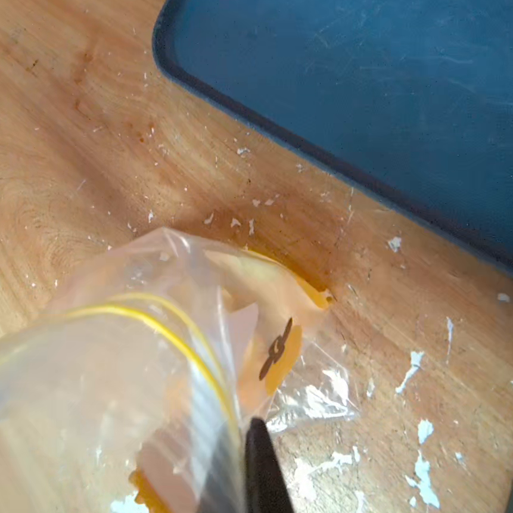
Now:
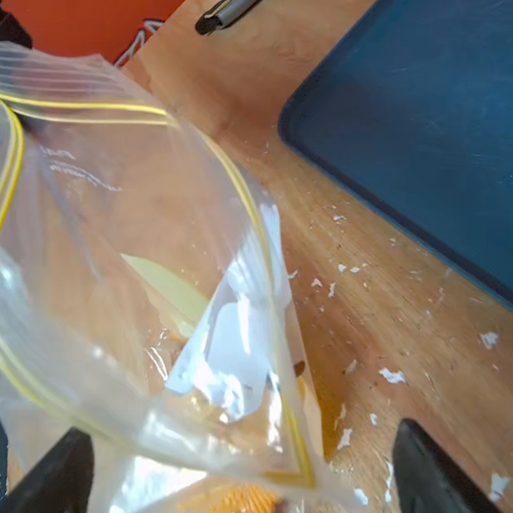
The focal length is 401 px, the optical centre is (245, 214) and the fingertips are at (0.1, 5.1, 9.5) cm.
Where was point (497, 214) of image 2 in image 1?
[388, 127]
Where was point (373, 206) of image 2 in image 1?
[273, 135]
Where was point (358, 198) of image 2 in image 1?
[256, 128]
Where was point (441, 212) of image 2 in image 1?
[339, 132]
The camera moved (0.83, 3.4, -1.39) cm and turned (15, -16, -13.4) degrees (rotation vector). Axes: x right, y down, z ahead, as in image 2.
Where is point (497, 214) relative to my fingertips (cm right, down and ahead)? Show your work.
In image 1: (388, 127)
Lens distortion: small, but non-square pixels can throw off triangulation
Depth ≈ 19.4 cm
Right of the camera = (x − centre x) × depth ÷ focal length = (497 − 245) × 19.4 ÷ 401 = 12.2 cm
Down from the camera = (y − centre y) × depth ÷ focal length = (214 − 214) × 19.4 ÷ 401 = 0.0 cm
From the fingertips = (right, down, depth) − fingertips = (12.2, 0.0, 19.4) − (0.1, 5.1, 9.5) = (12.1, -5.1, 9.9) cm
Would closing now pinch that exact spot? no
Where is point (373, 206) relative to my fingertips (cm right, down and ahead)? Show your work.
In image 1: (273, 135)
Lens distortion: small, but non-square pixels can throw off triangulation
Depth ≈ 22.7 cm
Right of the camera = (x − centre x) × depth ÷ focal length = (373 − 245) × 22.7 ÷ 401 = 7.2 cm
Down from the camera = (y − centre y) × depth ÷ focal length = (206 − 214) × 22.7 ÷ 401 = -0.5 cm
From the fingertips = (right, down, depth) − fingertips = (7.2, -0.5, 22.7) − (0.1, 5.1, 9.5) = (7.1, -5.6, 13.2) cm
Would closing now pinch that exact spot? no
